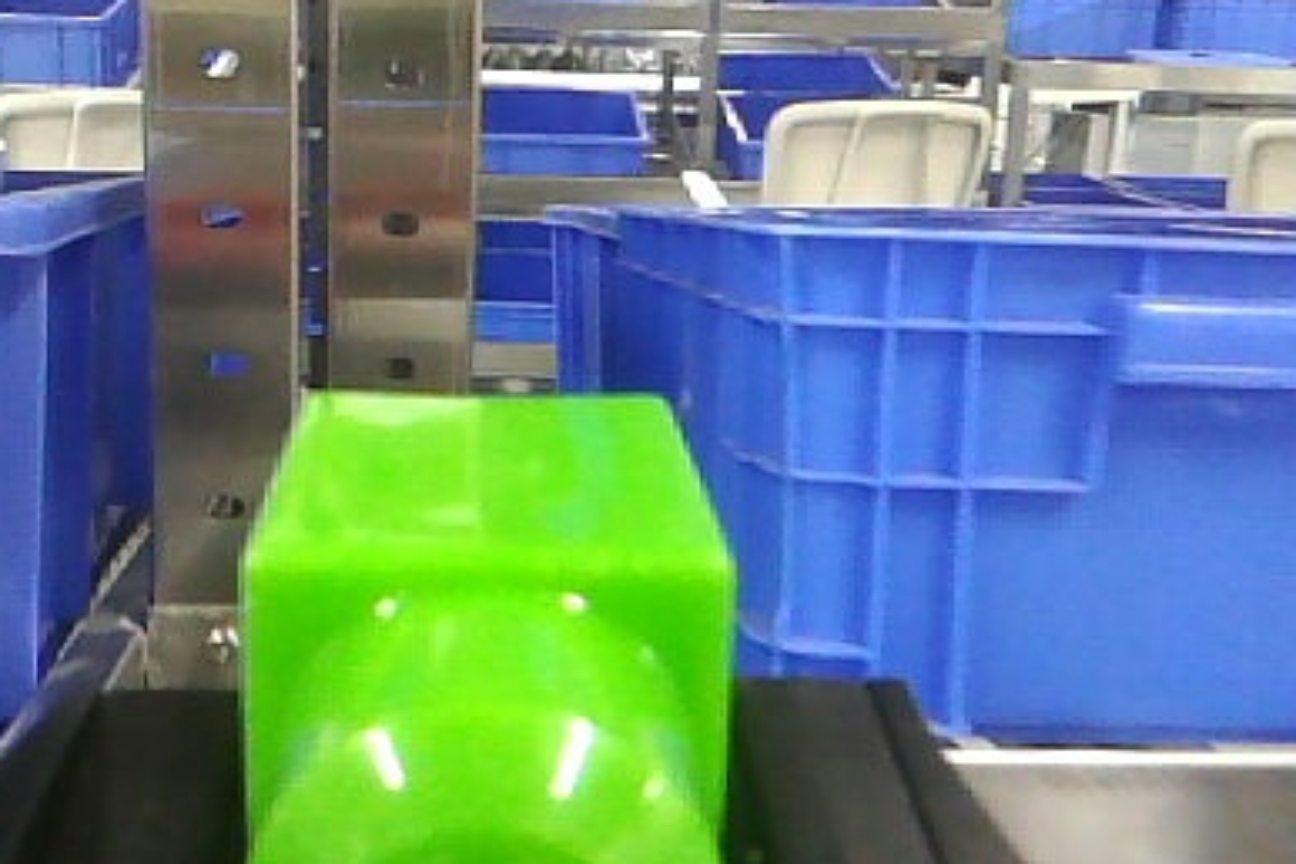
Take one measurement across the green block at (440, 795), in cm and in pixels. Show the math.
True size ≈ 2.8 cm
Edge pixels: (246, 795), (725, 795)
Size in pixels = 725 − 246 = 479 px
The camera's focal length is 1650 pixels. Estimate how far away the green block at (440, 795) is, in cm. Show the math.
Depth = focal length × true size ÷ size in pixels = 1650 × 2.8 ÷ 479 = 9.6 cm
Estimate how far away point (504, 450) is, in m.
0.11
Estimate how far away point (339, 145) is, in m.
0.49
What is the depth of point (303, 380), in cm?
49.9
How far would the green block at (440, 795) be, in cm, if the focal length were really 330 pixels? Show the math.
Depth = focal length × true size ÷ size in pixels = 330 × 2.8 ÷ 479 = 1.9 cm
